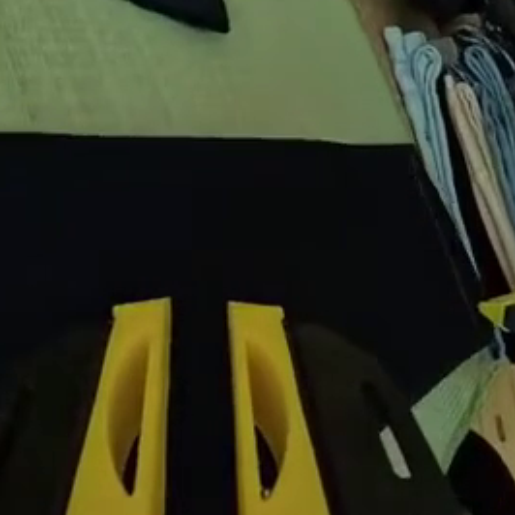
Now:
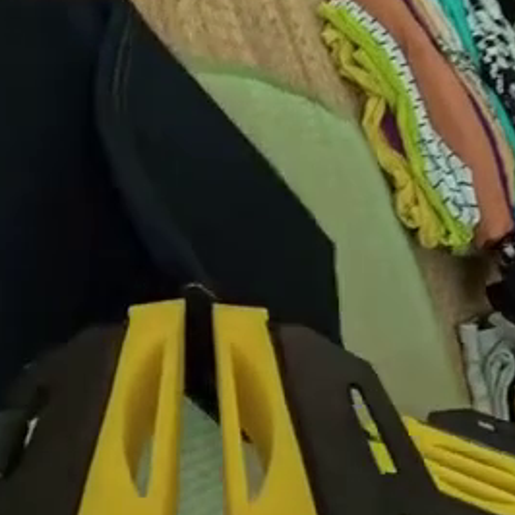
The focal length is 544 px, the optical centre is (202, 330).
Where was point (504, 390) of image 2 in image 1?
[432, 83]
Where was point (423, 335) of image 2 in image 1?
[338, 12]
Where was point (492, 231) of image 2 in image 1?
out of view
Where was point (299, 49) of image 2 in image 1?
out of view
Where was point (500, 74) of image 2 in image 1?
out of view
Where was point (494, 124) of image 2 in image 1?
out of view
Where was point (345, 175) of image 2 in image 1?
out of view
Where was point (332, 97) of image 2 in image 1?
out of view
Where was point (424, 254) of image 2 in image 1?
out of view
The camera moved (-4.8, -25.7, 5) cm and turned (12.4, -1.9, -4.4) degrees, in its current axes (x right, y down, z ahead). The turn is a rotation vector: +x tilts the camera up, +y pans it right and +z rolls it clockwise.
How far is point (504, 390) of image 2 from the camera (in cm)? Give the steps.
Same point in image 1: (432, 83)
Lens distortion: too large to triangulate
Depth by eye ≈ 68.6 cm
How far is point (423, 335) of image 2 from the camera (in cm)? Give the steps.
Same point in image 1: (338, 12)
Lens distortion: too large to triangulate
Depth by eye ≈ 63.3 cm
